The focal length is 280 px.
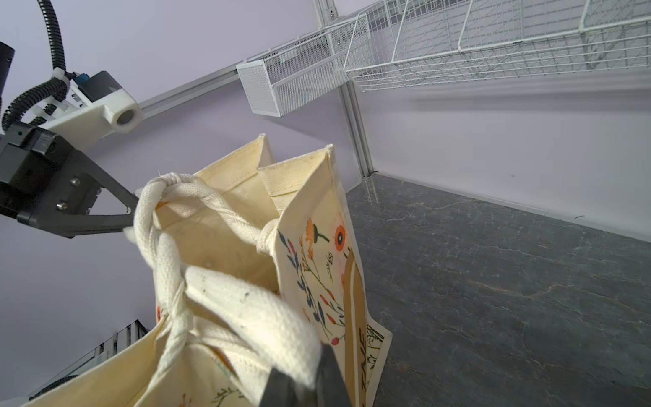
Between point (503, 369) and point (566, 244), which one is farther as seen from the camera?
point (566, 244)

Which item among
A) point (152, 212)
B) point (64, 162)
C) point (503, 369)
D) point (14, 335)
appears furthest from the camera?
point (14, 335)

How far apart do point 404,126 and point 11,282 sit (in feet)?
2.869

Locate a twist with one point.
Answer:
[165, 272]

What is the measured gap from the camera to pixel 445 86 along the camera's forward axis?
594 mm

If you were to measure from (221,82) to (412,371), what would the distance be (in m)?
0.601

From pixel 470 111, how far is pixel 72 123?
24.45 inches

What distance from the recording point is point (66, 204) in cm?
21.7

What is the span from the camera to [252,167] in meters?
0.273

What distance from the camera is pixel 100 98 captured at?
247mm

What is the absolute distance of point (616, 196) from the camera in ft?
1.531

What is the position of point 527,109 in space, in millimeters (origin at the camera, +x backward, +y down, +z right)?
(-503, -148, 336)

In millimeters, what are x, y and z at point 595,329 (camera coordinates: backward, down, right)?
(-362, 139, 316)

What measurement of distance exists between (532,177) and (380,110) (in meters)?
0.365

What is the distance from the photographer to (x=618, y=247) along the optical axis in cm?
43.9

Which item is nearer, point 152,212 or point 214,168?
point 152,212

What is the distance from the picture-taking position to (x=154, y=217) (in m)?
0.217

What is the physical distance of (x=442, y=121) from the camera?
63.4 cm
